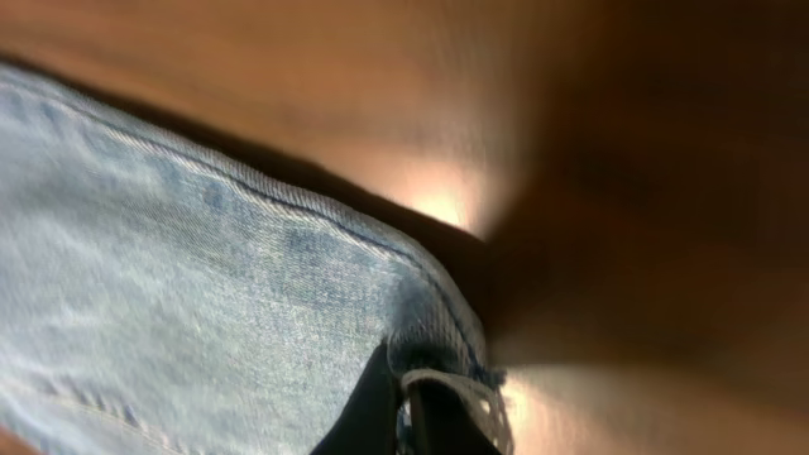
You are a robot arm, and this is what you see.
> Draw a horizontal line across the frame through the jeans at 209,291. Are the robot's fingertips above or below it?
Below
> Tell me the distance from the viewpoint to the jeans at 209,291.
0.111 meters
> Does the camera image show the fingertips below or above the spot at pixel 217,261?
Below
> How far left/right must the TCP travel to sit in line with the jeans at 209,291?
Left: 0.052 meters
